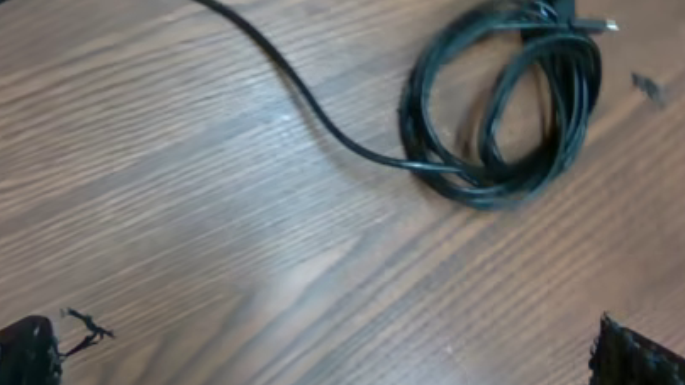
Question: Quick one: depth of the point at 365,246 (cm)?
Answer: ~32.1 cm.

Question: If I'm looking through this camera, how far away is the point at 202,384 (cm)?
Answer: ~29.7 cm.

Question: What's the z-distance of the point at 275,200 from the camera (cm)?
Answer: ~31.4 cm.

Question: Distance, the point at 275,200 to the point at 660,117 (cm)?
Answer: ~26.3 cm.

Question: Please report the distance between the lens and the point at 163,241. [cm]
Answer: ~30.0 cm.

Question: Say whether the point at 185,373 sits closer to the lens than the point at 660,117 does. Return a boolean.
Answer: True

